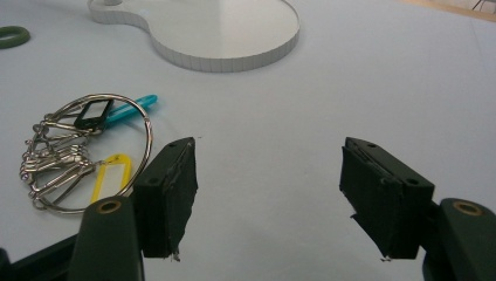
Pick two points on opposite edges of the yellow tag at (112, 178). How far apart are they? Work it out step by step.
Actual size ≈ 2.1 cm
Edges: (98, 175), (127, 183)
Size in pixels = √((127 − 98)² + (183 − 175)²) = 30 px
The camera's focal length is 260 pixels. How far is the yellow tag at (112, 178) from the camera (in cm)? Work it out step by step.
Depth = focal length × actual size ÷ size in pixels = 260 × 2.1 ÷ 30 = 18.2 cm
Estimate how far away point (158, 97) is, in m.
0.222
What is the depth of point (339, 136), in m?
0.198
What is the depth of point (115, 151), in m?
0.186
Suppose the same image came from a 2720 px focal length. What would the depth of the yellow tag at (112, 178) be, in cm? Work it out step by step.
Depth = focal length × actual size ÷ size in pixels = 2720 × 2.1 ÷ 30 = 190.4 cm
